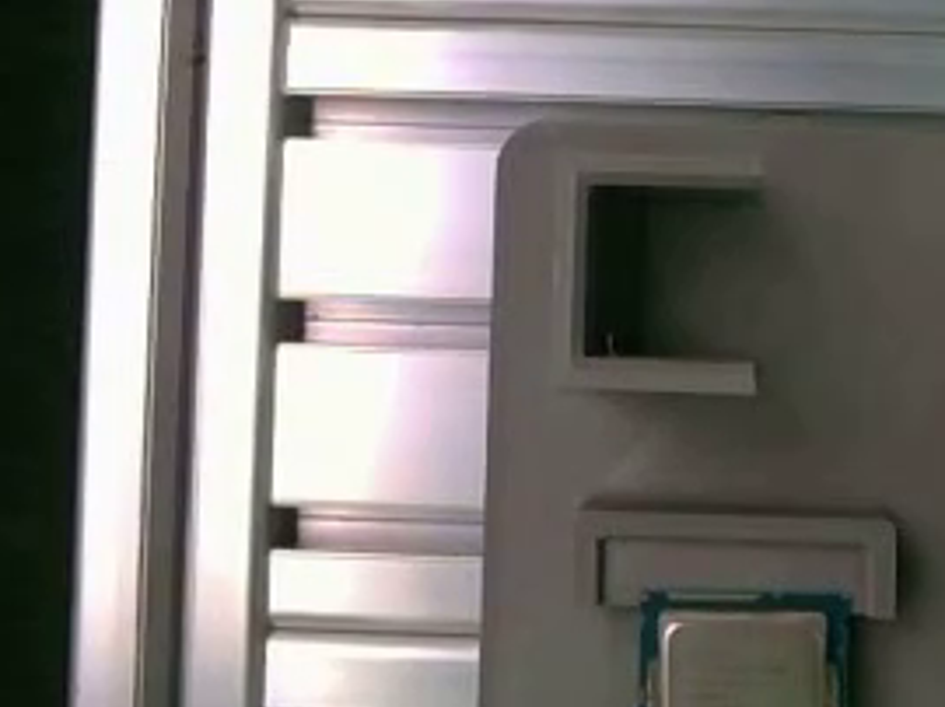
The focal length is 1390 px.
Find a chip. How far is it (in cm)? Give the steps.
Pixel: (743, 677)
Edges: (642, 698), (845, 698)
Apparent size = 845 − 642 = 203 px
Physical size ≈ 3.6 cm
Distance from the camera = focal length × physical size / apparent size = 1390 × 3.6 / 203 = 24.7 cm
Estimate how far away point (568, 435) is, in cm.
26.1
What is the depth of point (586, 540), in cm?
24.9
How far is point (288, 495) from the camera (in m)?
0.269
